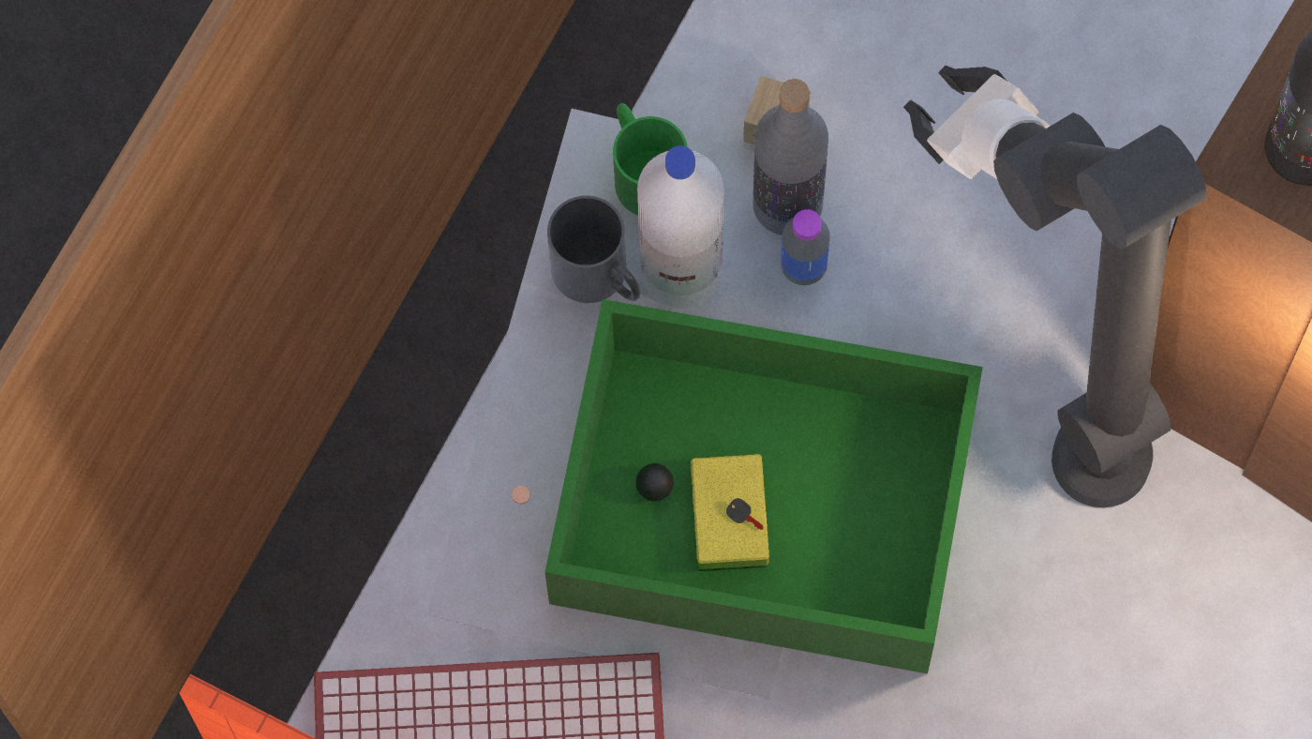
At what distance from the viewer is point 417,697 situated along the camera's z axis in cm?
391.5

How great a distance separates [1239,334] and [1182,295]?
6.7cm

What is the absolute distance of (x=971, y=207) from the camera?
4106 mm

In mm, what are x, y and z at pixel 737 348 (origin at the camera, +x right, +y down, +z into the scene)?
(85, -22, 3972)

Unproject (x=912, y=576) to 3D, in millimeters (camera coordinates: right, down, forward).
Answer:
(268, 216, 3967)

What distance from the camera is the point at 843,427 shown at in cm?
402.1

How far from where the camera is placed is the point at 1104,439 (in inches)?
151.08

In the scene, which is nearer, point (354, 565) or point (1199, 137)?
point (1199, 137)

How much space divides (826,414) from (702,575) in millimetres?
220

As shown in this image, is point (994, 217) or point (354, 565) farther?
point (354, 565)

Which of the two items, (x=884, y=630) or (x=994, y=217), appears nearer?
(x=884, y=630)

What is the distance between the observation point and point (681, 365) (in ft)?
13.274

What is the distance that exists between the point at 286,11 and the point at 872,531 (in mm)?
814

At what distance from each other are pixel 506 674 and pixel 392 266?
100.3 cm

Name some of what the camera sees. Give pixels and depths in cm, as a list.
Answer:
- key (741, 513): 394.8 cm
- bottle (680, 227): 384.9 cm

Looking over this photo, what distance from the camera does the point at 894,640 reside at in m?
3.837

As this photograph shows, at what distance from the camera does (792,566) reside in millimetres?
3971

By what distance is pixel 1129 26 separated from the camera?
417.4 centimetres
